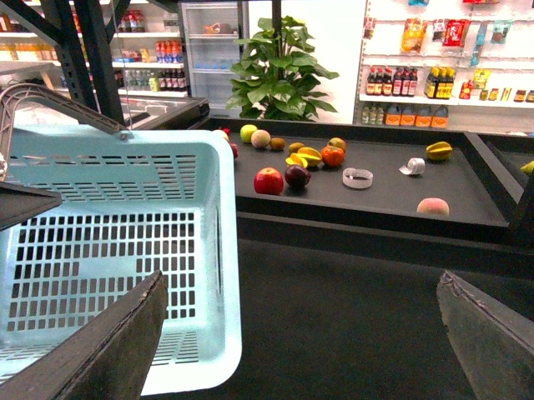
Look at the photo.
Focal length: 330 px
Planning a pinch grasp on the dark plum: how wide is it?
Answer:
About 8.6 centimetres.
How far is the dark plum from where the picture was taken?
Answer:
About 109.2 centimetres.
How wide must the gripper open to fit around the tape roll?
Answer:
About 9.9 centimetres.
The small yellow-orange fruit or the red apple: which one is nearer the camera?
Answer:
The red apple.
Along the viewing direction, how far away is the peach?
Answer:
About 91.1 centimetres.
